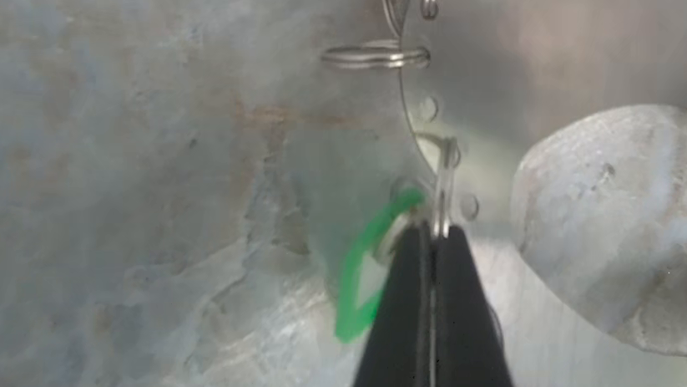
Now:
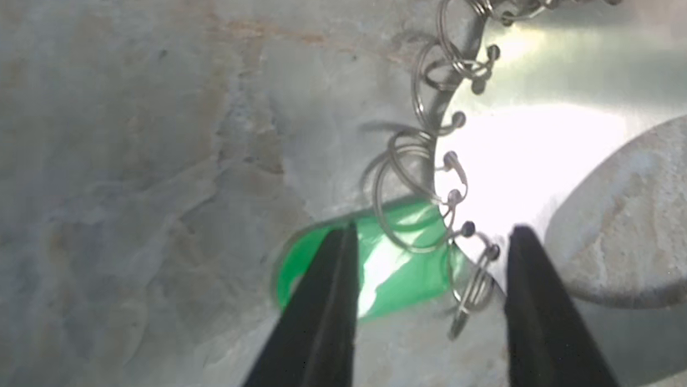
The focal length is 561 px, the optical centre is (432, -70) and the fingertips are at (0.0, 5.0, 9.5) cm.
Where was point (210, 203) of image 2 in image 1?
[240, 284]
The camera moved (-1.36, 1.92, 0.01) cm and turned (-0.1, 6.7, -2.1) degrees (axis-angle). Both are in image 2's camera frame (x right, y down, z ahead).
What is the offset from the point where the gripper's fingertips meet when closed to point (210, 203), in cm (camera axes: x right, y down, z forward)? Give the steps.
Same point in image 1: (240, 284)
Lens distortion: small
Corrected for the turn = (240, 284) rotated by (0.1, -6.7, 2.1) degrees = (150, 292)
Disparity in y = 292 - 203 = 89 px
Pixels from centre = 292 - (-70) = 362 px
Depth = (focal length * move down - pixels from centre * move ahead) / disparity = (561 * 1.92 - 362 * 0.01) / 89 = (1077.12 - 3.62) / 89 = 1073.5 / 89 = 12.1 cm
Right of the camera ~ -4.8 cm
Down from the camera ~ 5.5 cm
From the fingertips = (right, down, depth) - fingertips = (-4.8, 5.5, 12.1) - (0.0, 5.0, 9.5) = (-4.8, 0.5, 2.6) cm
Would the fingertips close on that exact spot? no
